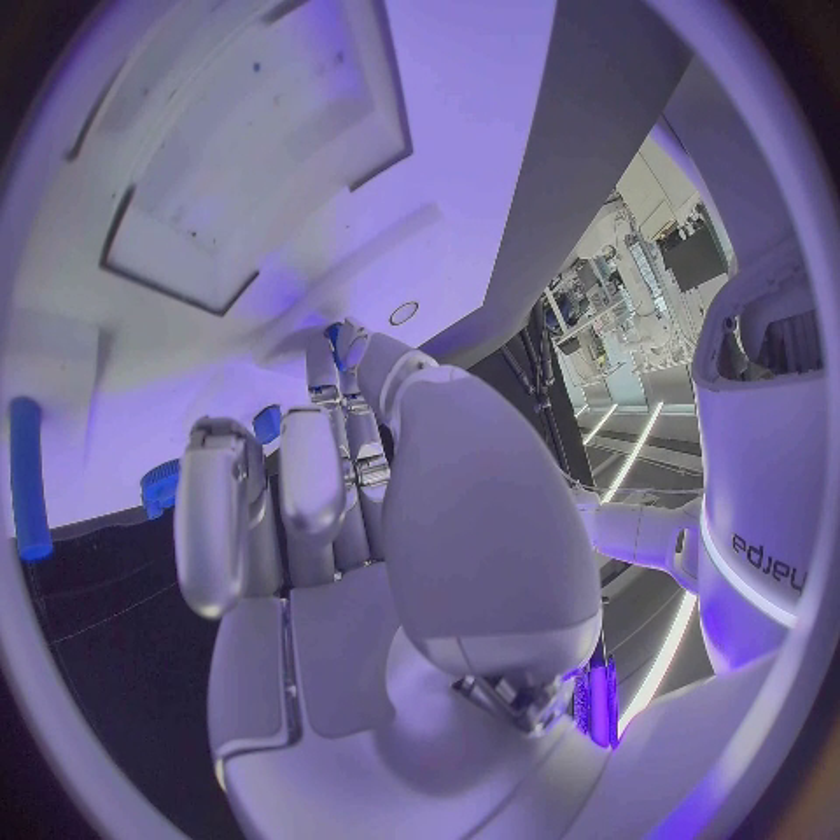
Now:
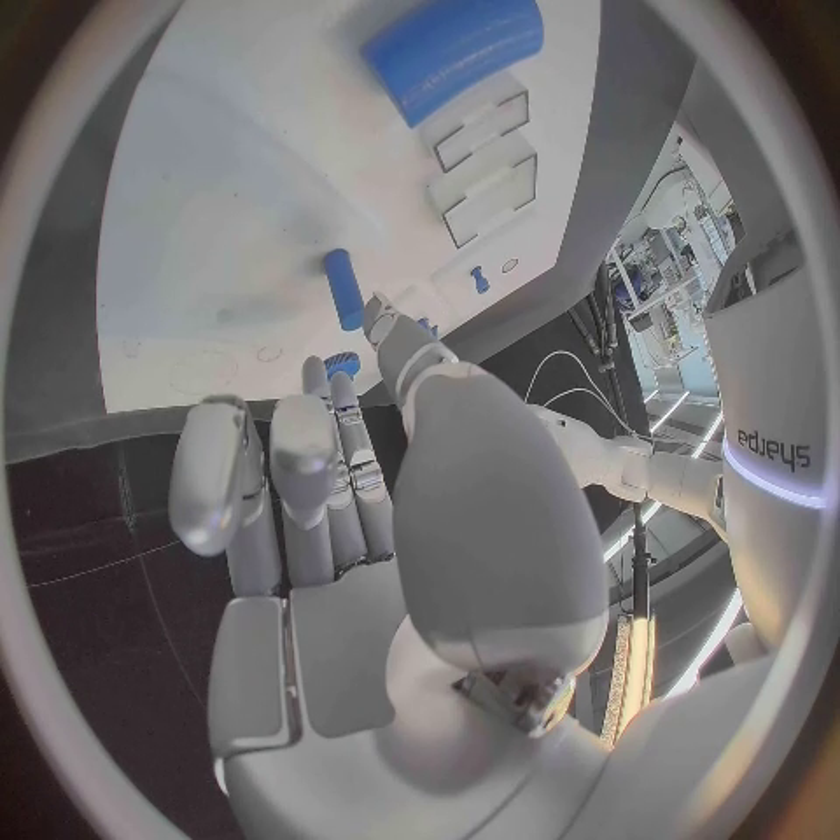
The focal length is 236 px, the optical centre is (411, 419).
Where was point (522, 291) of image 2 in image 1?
[438, 341]
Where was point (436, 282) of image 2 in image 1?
[263, 364]
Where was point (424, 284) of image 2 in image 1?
[239, 372]
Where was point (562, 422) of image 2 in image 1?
hidden
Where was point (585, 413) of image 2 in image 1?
hidden
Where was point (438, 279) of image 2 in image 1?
[263, 359]
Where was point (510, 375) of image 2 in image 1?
hidden
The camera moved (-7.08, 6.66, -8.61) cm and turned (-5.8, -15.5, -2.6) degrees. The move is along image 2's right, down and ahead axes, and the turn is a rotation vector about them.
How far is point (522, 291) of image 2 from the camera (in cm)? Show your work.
Same point in image 1: (438, 341)
Lens distortion: too large to triangulate
Depth: about 33.4 cm
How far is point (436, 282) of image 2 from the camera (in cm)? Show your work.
Same point in image 1: (263, 364)
Lens distortion: too large to triangulate
Depth: about 21.3 cm
